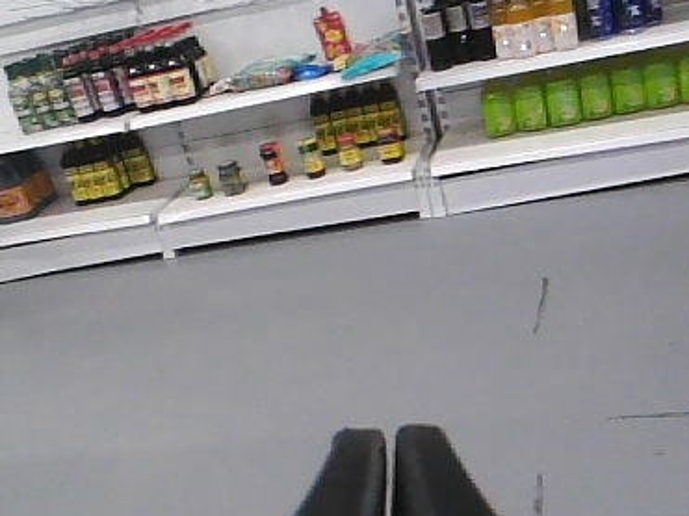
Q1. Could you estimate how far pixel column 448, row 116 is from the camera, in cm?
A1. Pixel column 448, row 116 sits about 310.7 cm away.

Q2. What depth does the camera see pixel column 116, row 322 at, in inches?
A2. I'd estimate 106.7 in.

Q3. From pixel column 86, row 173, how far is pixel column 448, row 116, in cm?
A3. About 129.2 cm.

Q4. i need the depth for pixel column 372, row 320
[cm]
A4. Somewhere near 230.3 cm.

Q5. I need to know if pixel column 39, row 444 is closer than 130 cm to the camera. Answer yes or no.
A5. No

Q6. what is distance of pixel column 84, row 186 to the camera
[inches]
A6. 131.2 in from the camera.

